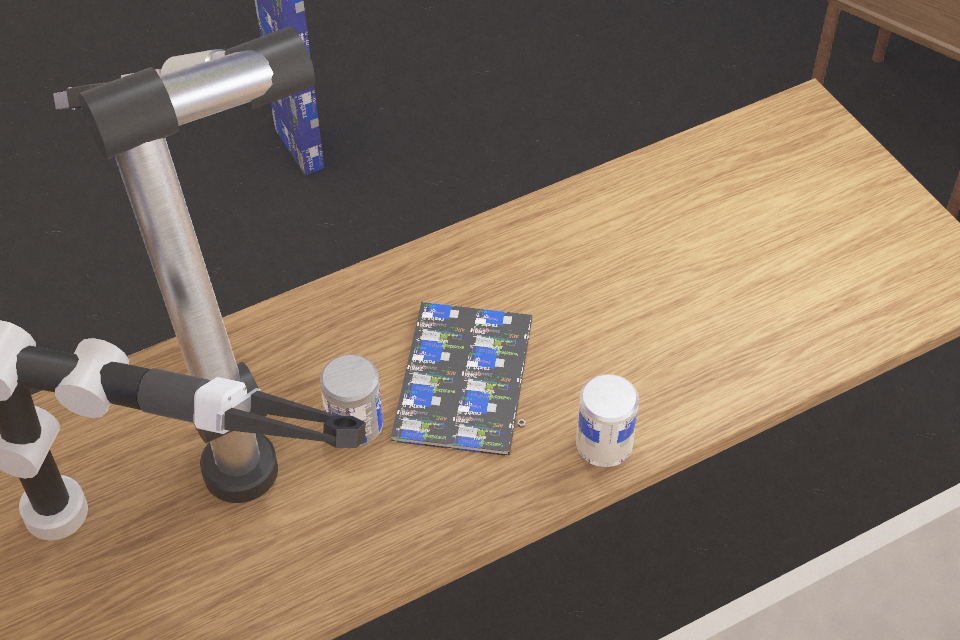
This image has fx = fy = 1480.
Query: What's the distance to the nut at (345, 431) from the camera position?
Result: about 1.53 m
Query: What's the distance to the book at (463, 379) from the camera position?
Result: about 1.99 m
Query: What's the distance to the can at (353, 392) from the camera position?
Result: about 1.86 m
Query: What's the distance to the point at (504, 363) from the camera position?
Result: about 2.01 m
